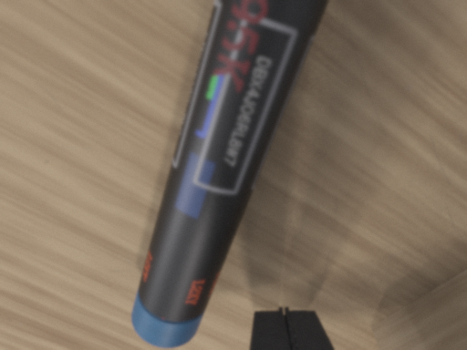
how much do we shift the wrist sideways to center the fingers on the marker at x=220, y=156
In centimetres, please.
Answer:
1.7 centimetres left
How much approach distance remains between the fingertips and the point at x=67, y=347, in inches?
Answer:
About 0.3 inches
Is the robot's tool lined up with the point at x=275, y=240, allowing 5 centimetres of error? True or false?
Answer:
True
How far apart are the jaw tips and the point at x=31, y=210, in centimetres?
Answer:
About 7.5 centimetres
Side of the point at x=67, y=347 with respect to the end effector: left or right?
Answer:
Left
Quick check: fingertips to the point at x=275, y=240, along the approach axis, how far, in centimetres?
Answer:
About 0.5 centimetres
